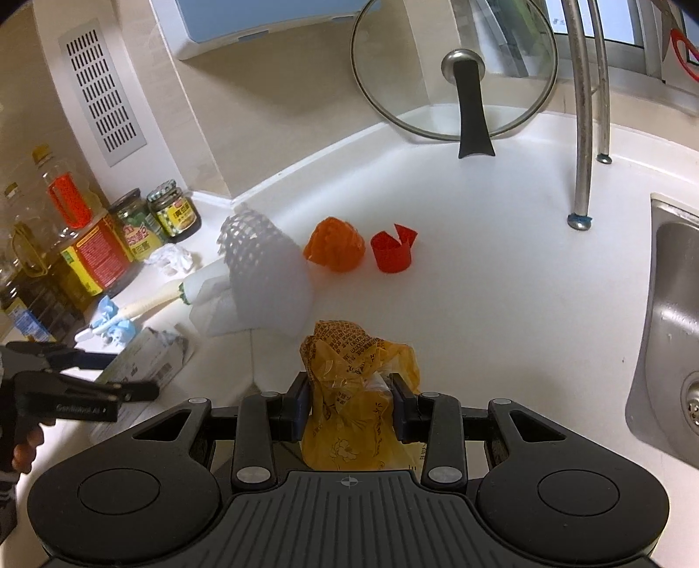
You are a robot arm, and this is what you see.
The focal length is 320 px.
Question: Let me check the distance from the spot at pixel x=302, y=387 to the spot at pixel x=192, y=266. [m]
Answer: approximately 0.382 metres

Question: How far into the scene is the spot at pixel x=589, y=222, counting from the camera? [m]
Answer: approximately 0.257 metres

Question: How much extra depth does the spot at pixel x=541, y=263 have over the spot at pixel x=302, y=387? [m]
Answer: approximately 0.138 metres

Question: Which sits in front relative to the camera, the spot at pixel x=396, y=204 or the spot at pixel x=174, y=185?
Answer: the spot at pixel x=396, y=204

Question: Q: distance between the spot at pixel x=174, y=185 and the spot at pixel x=365, y=64? [m]
Answer: approximately 0.381 metres

Question: how about the spot at pixel x=192, y=266, is it farther than 0.72 metres from the camera
Answer: nope

Question: From this vantage point, how far off is the spot at pixel x=365, y=64? [m]
Answer: approximately 0.440 metres

